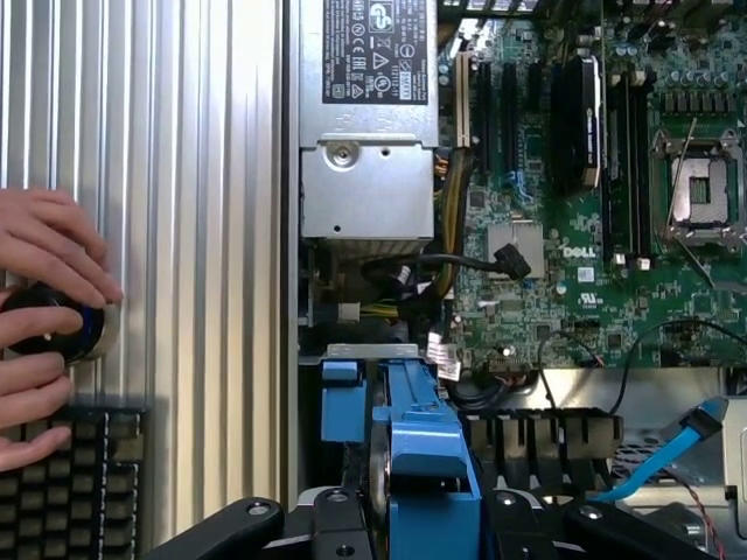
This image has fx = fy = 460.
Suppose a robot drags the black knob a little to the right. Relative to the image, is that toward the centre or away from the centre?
toward the centre

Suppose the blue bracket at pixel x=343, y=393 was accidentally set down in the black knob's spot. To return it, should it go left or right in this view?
right

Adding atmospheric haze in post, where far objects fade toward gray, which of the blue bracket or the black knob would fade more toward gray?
the black knob

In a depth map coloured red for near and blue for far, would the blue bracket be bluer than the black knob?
no

